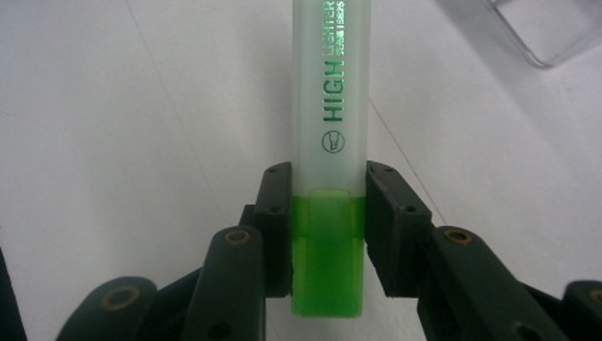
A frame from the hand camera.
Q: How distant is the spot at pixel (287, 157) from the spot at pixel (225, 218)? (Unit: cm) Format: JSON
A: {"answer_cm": 4.2}
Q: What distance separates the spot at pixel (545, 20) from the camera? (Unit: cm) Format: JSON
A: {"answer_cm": 15.8}
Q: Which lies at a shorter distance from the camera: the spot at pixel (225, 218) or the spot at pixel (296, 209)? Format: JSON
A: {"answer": "spot at pixel (296, 209)"}
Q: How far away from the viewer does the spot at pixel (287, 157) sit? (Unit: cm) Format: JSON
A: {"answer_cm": 15.2}
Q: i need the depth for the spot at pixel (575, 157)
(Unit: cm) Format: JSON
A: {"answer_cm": 14.4}
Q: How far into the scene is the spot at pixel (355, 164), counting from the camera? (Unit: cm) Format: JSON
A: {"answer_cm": 8.2}
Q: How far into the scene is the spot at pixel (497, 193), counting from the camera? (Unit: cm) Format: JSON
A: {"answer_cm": 14.2}
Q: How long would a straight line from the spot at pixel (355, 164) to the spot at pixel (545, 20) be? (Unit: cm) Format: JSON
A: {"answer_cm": 15.5}
